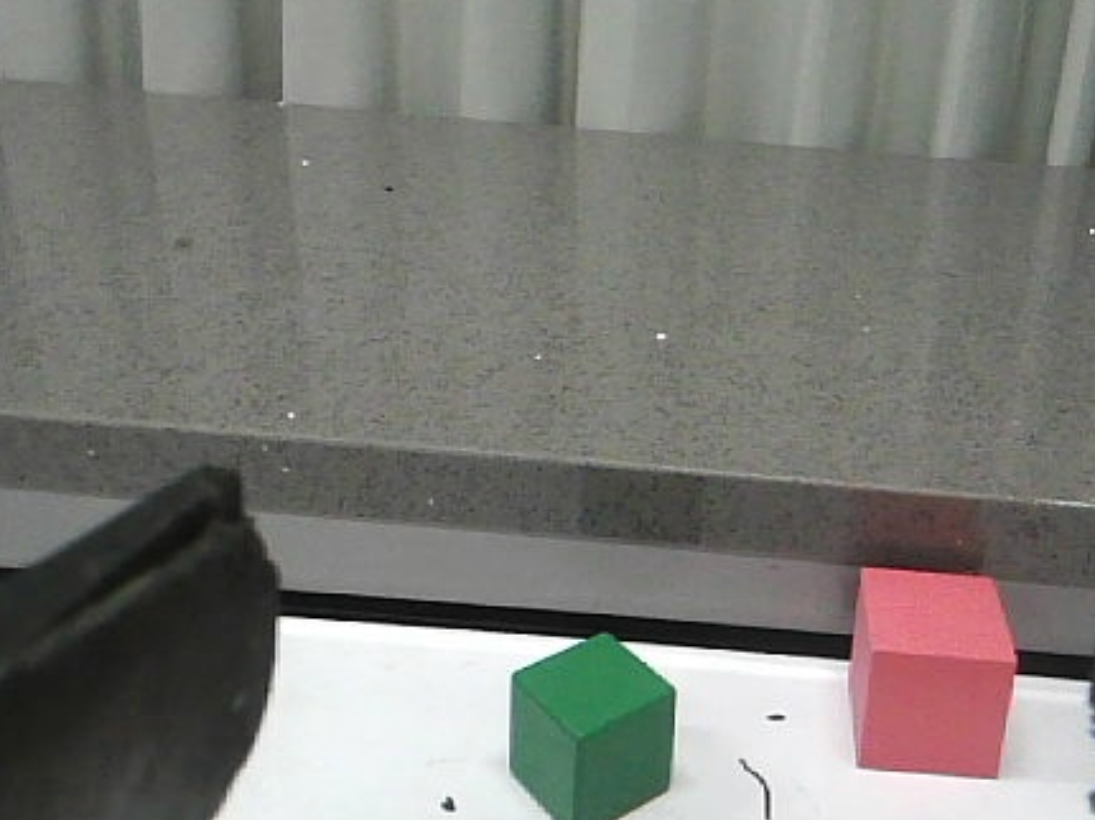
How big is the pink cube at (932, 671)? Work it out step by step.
Real size ≈ 8.2 cm
Edge pixels: (924, 769), (940, 574)
Size in pixels = sqrt((940 - 924)^2 + (769 - 574)^2) = 196 px
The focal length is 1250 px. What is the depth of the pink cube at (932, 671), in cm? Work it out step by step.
Distance = focal length * real size / size in pixels = 1250 * 8.2 / 196 = 52.3 cm
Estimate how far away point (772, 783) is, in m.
0.519
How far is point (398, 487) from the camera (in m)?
0.581
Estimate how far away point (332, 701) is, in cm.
54.9
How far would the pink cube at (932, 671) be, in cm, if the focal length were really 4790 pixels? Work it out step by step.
Distance = focal length * real size / size in pixels = 4790 * 8.2 / 196 = 200.4 cm
